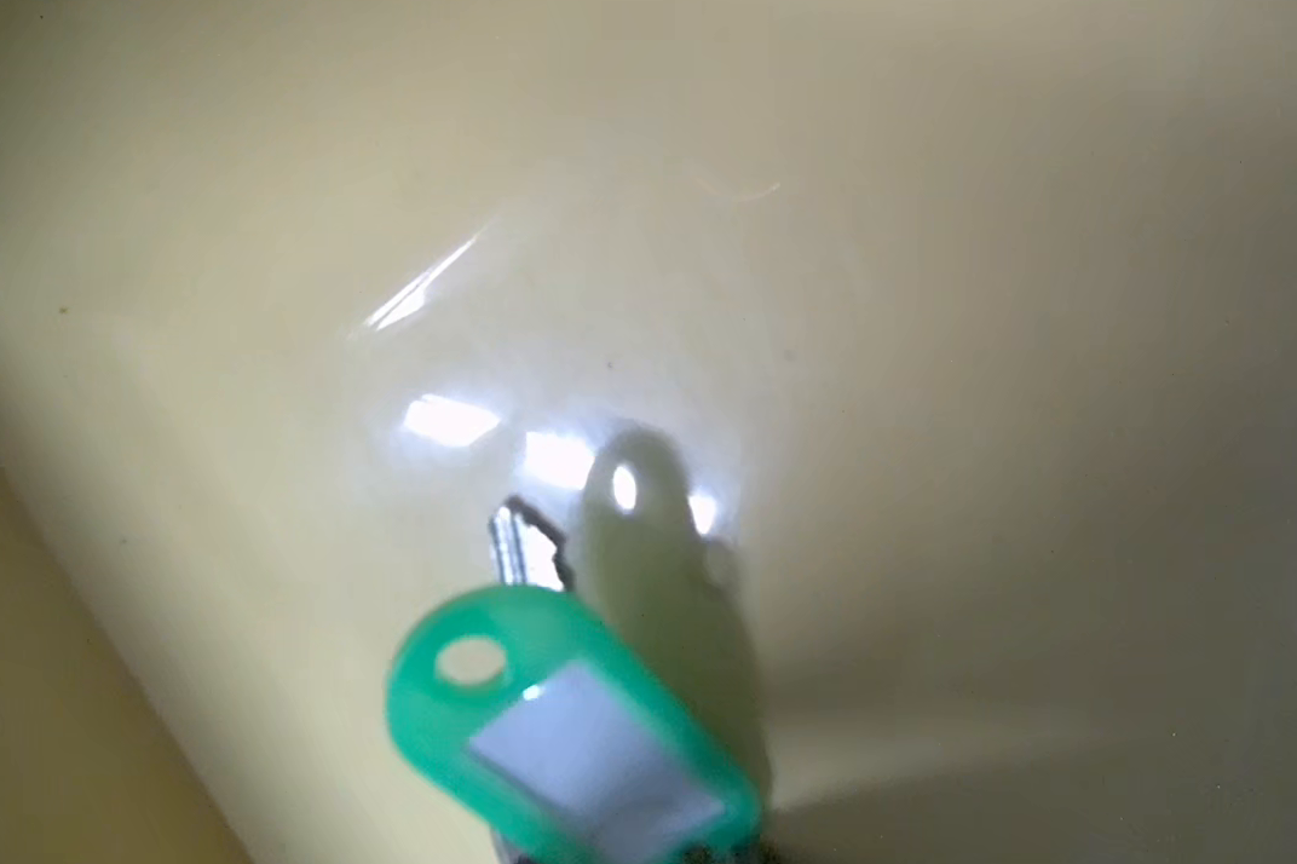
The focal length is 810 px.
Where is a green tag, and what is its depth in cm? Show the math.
Position in the image: (532, 715)
Edges: (490, 824), (645, 669)
Size in pixels = sqrt((645 - 490)**2 + (824 - 669)**2) = 219 px
Physical size ~ 2.3 cm
Distance from the camera = focal length * physical size / size in pixels = 810 * 2.3 / 219 = 8.5 cm
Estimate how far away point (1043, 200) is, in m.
0.067
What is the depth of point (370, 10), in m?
0.080
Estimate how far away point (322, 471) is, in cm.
10.2
